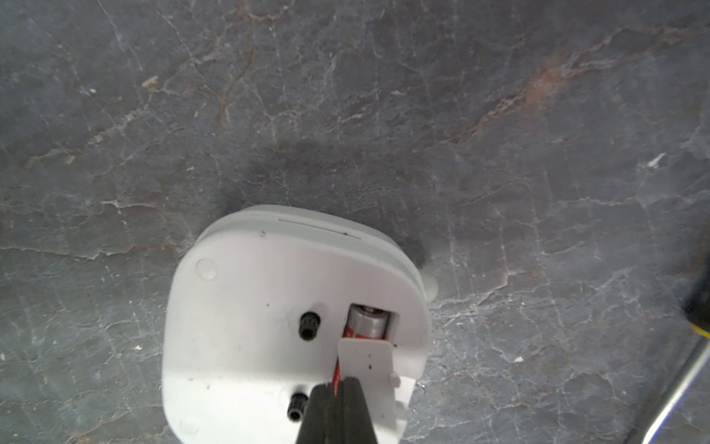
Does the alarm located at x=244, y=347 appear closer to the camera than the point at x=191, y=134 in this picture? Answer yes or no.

Yes

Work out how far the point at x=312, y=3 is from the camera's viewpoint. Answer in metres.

0.115

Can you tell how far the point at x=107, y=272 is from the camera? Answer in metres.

0.133

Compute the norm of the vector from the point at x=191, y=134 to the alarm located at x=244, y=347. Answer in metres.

0.081

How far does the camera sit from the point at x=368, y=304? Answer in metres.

0.099

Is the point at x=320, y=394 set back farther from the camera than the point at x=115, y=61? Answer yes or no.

No

